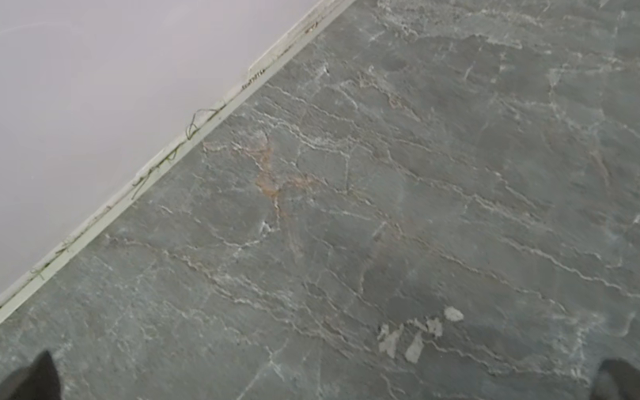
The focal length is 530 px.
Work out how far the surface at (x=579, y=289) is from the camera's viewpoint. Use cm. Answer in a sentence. The distance from the camera to the surface at (x=579, y=289) is 23.5 cm.
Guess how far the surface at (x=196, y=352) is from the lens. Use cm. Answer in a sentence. The camera is separated from the surface at (x=196, y=352) by 25.0 cm.
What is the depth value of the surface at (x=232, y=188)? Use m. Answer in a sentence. The z-distance from the camera to the surface at (x=232, y=188) is 0.288 m.
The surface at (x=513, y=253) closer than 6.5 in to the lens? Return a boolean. false
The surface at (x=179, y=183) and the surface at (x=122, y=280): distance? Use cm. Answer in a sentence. The actual distance between the surface at (x=179, y=183) and the surface at (x=122, y=280) is close to 5.4 cm.
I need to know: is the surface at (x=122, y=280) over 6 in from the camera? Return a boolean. true
